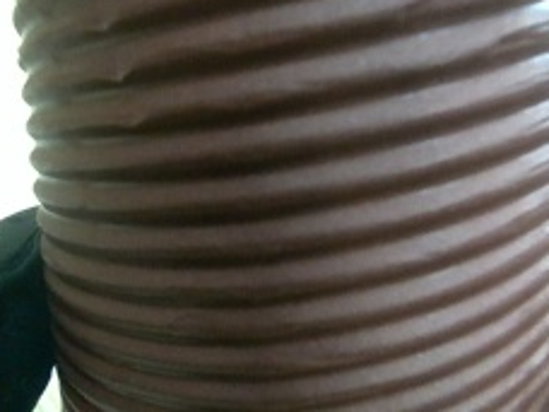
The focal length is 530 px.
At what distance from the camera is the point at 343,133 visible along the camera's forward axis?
1.85 inches

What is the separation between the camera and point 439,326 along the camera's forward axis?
55 millimetres

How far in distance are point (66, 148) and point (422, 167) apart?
0.120ft

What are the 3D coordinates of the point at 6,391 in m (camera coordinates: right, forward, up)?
(-0.036, 0.067, -0.025)

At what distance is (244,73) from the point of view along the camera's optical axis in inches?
1.79

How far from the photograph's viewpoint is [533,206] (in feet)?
0.18

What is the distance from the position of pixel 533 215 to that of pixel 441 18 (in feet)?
0.08

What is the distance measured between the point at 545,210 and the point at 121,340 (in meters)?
0.05

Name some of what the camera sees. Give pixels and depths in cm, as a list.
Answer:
- cup (314, 201): 4.8 cm

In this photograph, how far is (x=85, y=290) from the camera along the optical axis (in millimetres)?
59

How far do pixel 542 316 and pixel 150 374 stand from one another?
0.04m

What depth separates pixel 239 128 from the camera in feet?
0.15

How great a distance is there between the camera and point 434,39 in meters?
0.05

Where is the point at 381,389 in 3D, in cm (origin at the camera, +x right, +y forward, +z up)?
(1.1, 5.5, -1.9)

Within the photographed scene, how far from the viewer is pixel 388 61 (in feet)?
0.15
